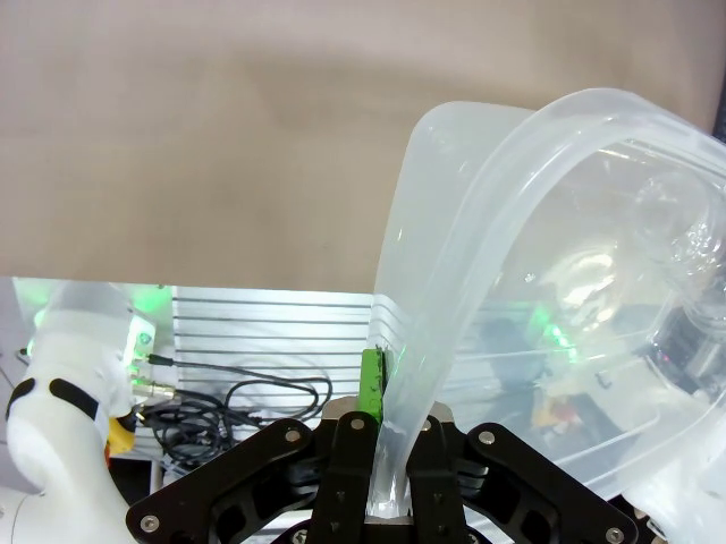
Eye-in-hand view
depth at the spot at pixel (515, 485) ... 8.9 cm
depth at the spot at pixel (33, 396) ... 29.5 cm
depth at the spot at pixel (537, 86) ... 32.7 cm
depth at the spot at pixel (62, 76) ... 22.5 cm
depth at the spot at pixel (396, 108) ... 31.2 cm
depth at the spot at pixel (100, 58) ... 22.9 cm
